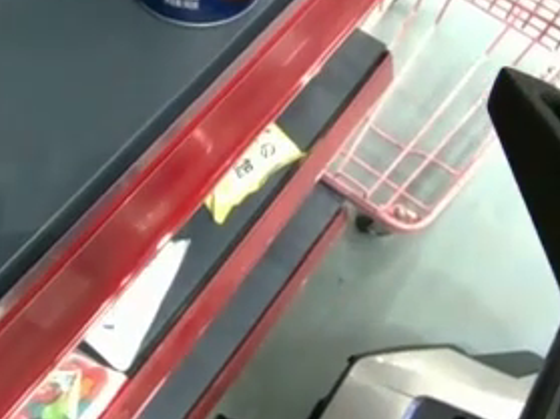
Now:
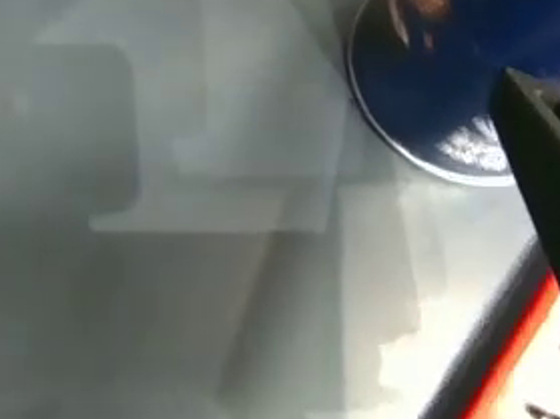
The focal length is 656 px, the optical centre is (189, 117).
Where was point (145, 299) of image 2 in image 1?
[15, 65]
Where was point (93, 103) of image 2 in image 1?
out of view
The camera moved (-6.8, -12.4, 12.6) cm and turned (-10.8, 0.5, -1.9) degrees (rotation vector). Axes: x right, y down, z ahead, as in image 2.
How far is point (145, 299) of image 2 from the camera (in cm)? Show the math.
Match in image 1: (15, 65)
Lens distortion: small
Without the rotation = (15, 65) rotated by (10.8, -0.5, 1.9) degrees = (7, -69)
Shift in y = -69 − 299 = -368 px
Pixels from centre = -69 − 117 = -186 px
Depth = (focal length × move down − pixels from centre × move ahead) / shift = (656 × (-12.4) − (-186) × 12.6) / (-368) = (-8134.4 − (-2343.6)) / (-368) = -5790.8 / (-368) = 15.7 cm
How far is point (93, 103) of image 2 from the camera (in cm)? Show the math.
Match in image 1: out of view, so can't triangulate
Depth ≈ 17.4 cm
